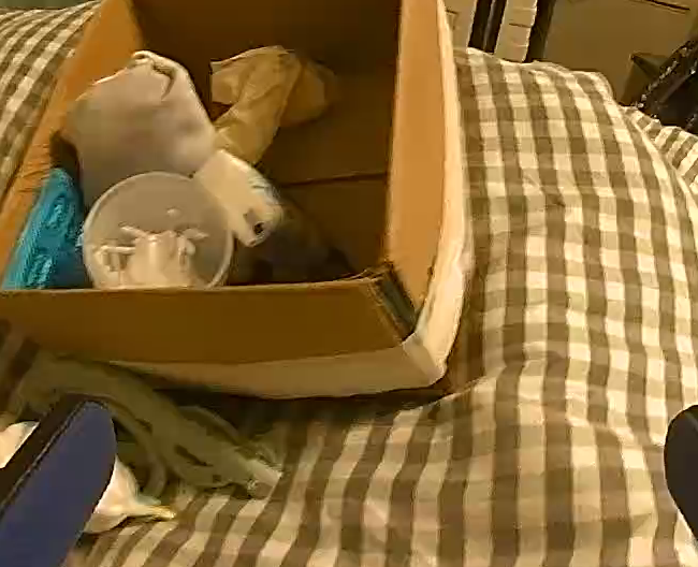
farther target (the box at column 220, row 335, the point at column 128, row 374) - the point at column 128, row 374
the point at column 46, row 2 depth value - 169.3 cm
the point at column 374, row 469 depth estimate - 24.2 cm
distant one of the point at column 41, row 180, the point at column 626, row 526 - the point at column 41, row 180
